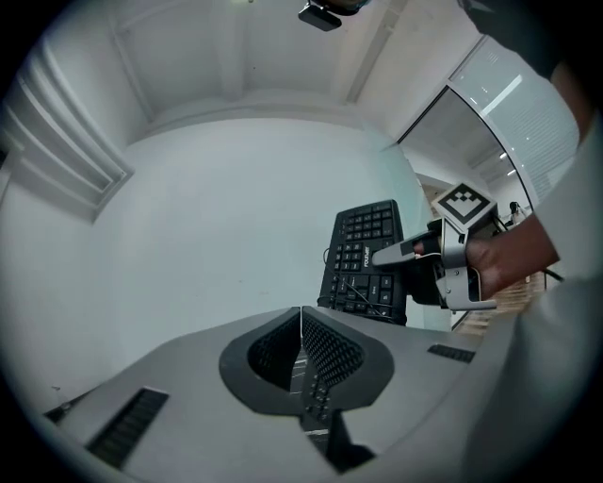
Operator: Which sits closer to the camera, the pale wall at <188, 236> or the point at <427, 204>, in this frame? Answer in a sentence.
Robot: That's the pale wall at <188, 236>.
Operator: Work out how far the point at <171, 193> is from the camera's viewpoint. Answer in a sentence.
Robot: That's 0.791 m.
